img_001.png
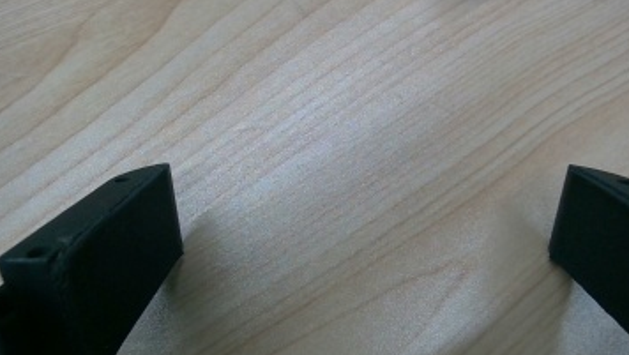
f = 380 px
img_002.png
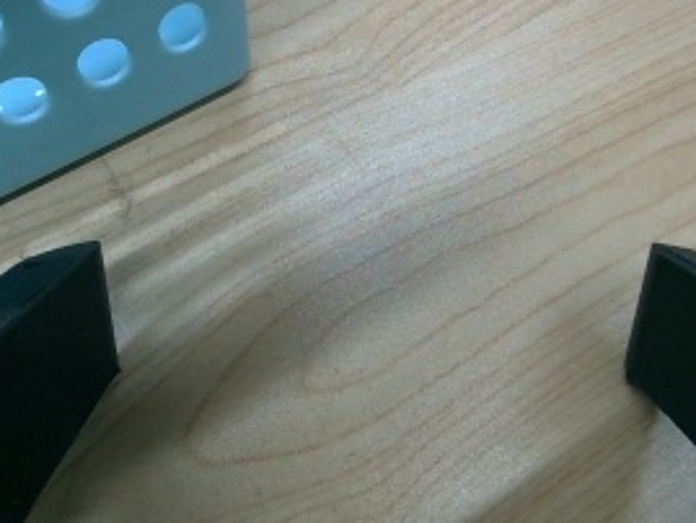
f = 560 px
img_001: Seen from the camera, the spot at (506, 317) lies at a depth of 87 millimetres.
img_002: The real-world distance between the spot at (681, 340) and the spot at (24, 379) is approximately 86 millimetres.
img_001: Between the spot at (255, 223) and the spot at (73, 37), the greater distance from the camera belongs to the spot at (73, 37).
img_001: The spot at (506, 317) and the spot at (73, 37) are 151 millimetres apart.
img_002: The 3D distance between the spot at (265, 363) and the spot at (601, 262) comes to 66 millimetres.
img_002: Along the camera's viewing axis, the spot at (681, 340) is 78 millimetres out.
